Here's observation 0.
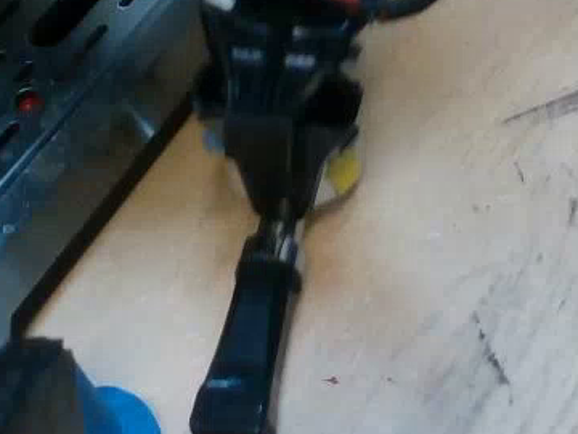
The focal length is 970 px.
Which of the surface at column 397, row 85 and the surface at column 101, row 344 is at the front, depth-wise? The surface at column 101, row 344
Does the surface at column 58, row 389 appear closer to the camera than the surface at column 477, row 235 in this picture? Yes
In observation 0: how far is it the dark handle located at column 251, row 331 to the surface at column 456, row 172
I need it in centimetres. 12.4 cm
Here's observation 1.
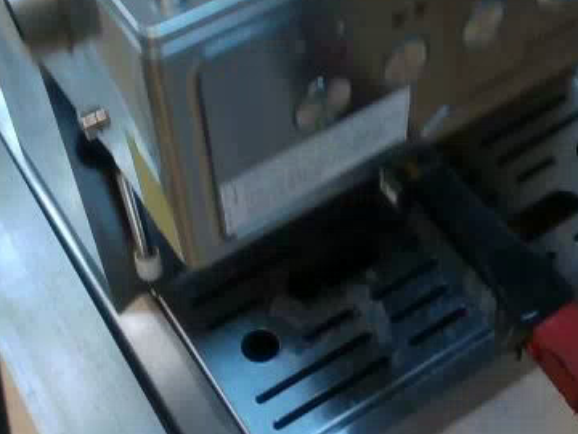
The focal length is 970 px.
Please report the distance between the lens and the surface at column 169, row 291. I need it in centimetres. 50.7 cm
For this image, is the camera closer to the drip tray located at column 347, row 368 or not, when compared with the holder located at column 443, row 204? No
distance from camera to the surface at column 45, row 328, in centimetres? 50.4 cm
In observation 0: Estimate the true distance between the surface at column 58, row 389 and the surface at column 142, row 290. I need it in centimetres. 30.1 cm
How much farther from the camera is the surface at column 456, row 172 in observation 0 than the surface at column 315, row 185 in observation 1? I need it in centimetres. 10.8 cm
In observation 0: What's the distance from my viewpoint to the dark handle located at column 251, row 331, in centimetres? 36.6 cm
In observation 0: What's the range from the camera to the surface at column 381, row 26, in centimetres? 48.6 cm
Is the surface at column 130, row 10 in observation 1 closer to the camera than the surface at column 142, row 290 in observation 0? Yes
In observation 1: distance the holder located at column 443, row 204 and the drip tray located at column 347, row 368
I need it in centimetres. 14.8 cm
